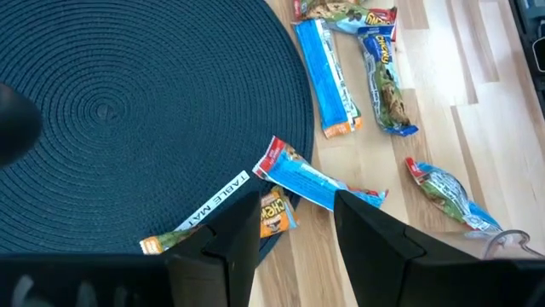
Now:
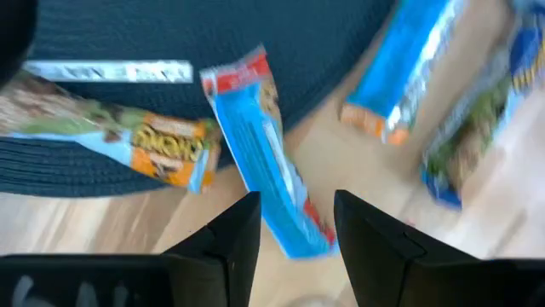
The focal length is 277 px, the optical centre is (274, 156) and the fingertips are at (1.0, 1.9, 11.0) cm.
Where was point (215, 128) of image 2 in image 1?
[279, 188]
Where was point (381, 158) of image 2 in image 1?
[361, 138]
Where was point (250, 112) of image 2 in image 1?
[291, 166]
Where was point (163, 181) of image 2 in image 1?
[278, 232]
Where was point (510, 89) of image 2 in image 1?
[384, 65]
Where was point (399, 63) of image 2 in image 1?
[330, 94]
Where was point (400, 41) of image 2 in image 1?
[322, 86]
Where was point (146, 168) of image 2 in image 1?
[266, 231]
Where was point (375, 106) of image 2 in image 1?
[337, 120]
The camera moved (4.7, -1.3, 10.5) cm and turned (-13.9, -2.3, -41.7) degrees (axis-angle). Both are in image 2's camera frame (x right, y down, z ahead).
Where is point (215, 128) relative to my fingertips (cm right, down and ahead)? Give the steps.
In image 1: (279, 188)
Lens distortion: small
Corrected for the turn = (279, 188) rotated by (13.9, 2.3, 41.7) degrees = (290, 125)
Shift in x = 290 - 215 = 75 px
Pixels from centre = 290 - 274 = 16 px
Depth = (focal length * move right - pixels from centre * move ahead) / shift = (277 * 4.7 - 16 * 10.5) / 75 = (1301.9 - 168) / 75 = 1133.9 / 75 = 15.1 cm
Right of the camera = (x - centre x) * depth / focal length = (215 - 274) * 15.1 / 277 = -3.2 cm
Down from the camera = (y - centre y) * depth / focal length = (128 - 156) * 15.1 / 277 = -1.5 cm
From the fingertips = (right, down, depth) - fingertips = (-3.2, -1.5, 15.1) - (1.0, 1.9, 11.0) = (-4.2, -3.4, 4.1) cm
Between the fingers? no
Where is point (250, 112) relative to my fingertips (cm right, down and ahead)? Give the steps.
In image 1: (291, 166)
Lens distortion: small
Corrected for the turn = (291, 166) rotated by (13.9, 2.3, 41.7) degrees = (314, 117)
Shift in x = 314 - 250 = 64 px
Pixels from centre = 314 - 274 = 40 px
Depth = (focal length * move right - pixels from centre * move ahead) / shift = (277 * 4.7 - 40 * 10.5) / 64 = (1301.9 - 420) / 64 = 881.9 / 64 = 13.8 cm
Right of the camera = (x - centre x) * depth / focal length = (250 - 274) * 13.8 / 277 = -1.2 cm
Down from the camera = (y - centre y) * depth / focal length = (112 - 156) * 13.8 / 277 = -2.2 cm
From the fingertips = (right, down, depth) - fingertips = (-1.2, -2.2, 13.8) - (1.0, 1.9, 11.0) = (-2.2, -4.1, 2.8) cm
Between the fingers? no
